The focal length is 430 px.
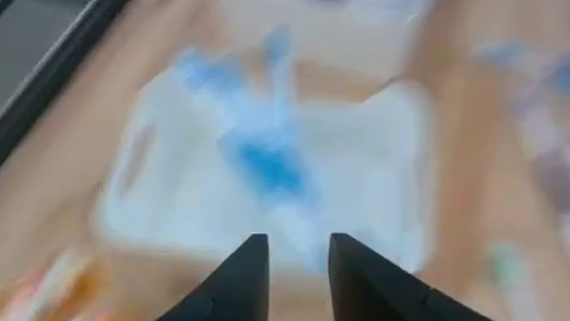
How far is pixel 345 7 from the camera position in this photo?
1.157 feet

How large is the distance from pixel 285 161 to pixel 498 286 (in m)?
0.172

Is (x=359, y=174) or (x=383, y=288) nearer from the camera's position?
(x=383, y=288)

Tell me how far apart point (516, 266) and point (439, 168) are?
0.299ft

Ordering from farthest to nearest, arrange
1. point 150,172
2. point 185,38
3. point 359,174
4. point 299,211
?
point 185,38 → point 359,174 → point 150,172 → point 299,211

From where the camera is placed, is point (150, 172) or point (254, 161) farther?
point (150, 172)

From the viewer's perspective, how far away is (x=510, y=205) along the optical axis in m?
0.329

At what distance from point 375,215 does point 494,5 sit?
0.898 feet

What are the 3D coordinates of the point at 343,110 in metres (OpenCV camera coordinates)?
(0.043, -0.037, 0.320)

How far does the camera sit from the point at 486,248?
311mm

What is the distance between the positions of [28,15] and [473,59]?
1956 millimetres

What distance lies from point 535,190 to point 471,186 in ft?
0.156

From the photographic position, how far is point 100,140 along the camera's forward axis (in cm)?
37.8

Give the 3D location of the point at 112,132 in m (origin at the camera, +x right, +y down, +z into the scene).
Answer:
(-0.158, -0.025, 0.382)

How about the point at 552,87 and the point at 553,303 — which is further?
the point at 552,87

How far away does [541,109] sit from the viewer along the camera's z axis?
1.227ft

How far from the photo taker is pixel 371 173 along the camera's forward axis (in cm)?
34.6

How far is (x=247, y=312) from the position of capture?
6.4cm

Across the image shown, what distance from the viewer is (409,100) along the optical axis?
0.291 meters

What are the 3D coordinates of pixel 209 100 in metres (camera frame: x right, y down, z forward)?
(-0.052, -0.040, 0.286)

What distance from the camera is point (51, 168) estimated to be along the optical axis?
36.4cm

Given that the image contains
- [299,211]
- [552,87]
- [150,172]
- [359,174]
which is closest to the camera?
[299,211]

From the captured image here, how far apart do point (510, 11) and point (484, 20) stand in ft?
0.099
